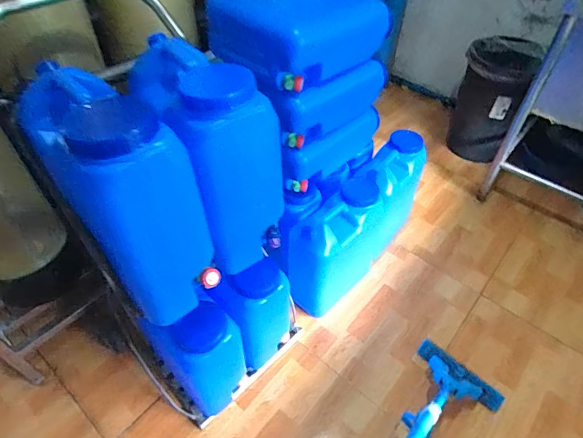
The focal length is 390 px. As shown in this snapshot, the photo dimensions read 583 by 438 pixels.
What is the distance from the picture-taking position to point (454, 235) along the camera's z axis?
192.7cm

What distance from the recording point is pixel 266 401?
1.302m

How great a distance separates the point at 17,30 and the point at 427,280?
1.571 metres

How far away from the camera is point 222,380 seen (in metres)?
1.145

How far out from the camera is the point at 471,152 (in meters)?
2.248

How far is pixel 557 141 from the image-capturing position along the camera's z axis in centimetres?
210.3

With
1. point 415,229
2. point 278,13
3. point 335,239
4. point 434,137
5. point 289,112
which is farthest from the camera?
point 434,137

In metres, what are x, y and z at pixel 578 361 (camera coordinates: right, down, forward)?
(1.058, 0.525, 1.452)

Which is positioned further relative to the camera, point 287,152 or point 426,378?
point 426,378

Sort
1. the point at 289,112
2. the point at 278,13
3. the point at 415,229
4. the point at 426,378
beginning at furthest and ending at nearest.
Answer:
the point at 415,229, the point at 426,378, the point at 289,112, the point at 278,13

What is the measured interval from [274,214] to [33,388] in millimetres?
1150

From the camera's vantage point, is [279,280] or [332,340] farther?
[332,340]

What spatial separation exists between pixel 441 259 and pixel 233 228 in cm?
126.1

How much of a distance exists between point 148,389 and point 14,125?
93.8 centimetres

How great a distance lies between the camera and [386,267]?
5.563ft

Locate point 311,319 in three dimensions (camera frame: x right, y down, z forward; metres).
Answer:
(0.075, 0.378, 1.489)

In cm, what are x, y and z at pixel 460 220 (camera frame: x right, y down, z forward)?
(85.7, 0.7, 200.0)

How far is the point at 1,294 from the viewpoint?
1.331m

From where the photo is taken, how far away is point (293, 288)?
4.485 ft

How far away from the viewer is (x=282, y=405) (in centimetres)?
129.1

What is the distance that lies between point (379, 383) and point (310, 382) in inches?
9.38

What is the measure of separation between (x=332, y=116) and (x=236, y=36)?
0.397 metres

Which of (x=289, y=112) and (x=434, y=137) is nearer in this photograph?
(x=289, y=112)
